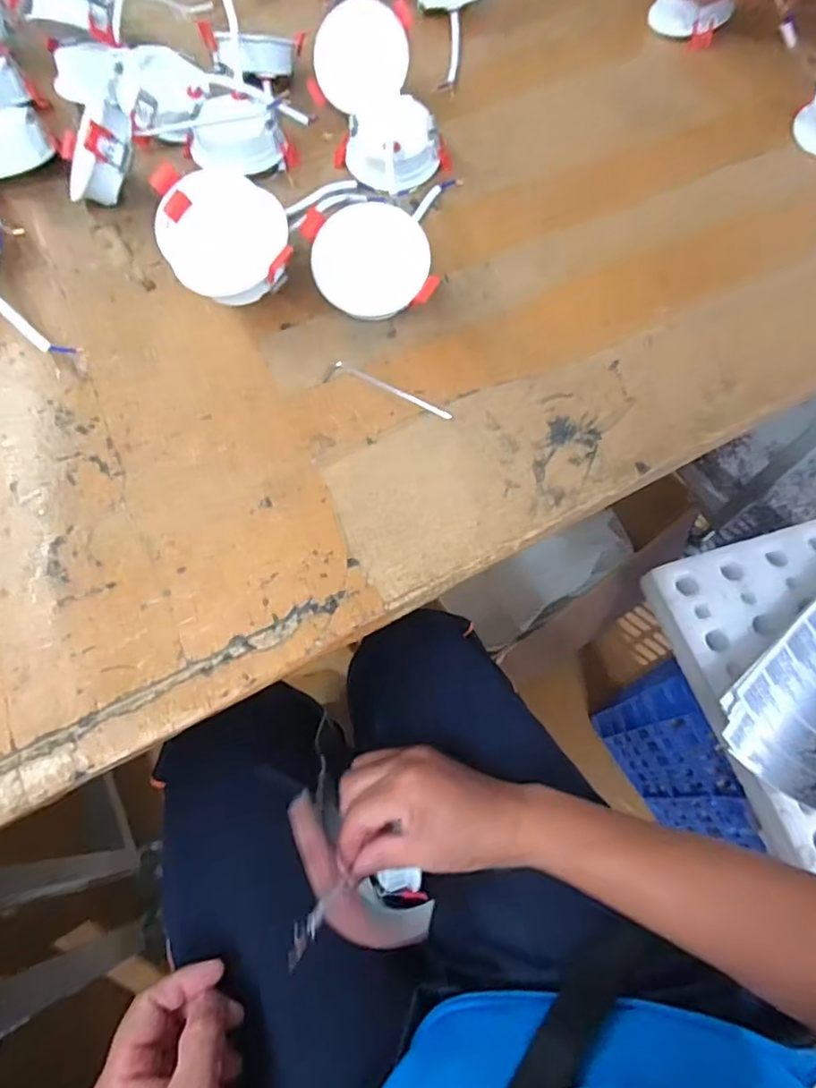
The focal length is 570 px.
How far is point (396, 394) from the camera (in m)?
0.352
